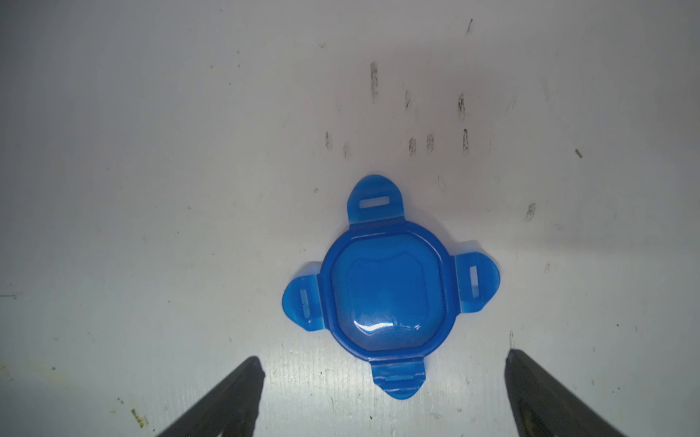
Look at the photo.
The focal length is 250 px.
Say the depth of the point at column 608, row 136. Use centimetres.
Close to 13.6 cm.
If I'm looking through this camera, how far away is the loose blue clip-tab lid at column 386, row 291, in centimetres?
14.5 cm from the camera.
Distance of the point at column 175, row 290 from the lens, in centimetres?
It's about 17.0 cm away.
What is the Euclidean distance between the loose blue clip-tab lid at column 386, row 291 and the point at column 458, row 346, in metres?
Straight line: 0.056 m.
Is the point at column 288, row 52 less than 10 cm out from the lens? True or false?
False
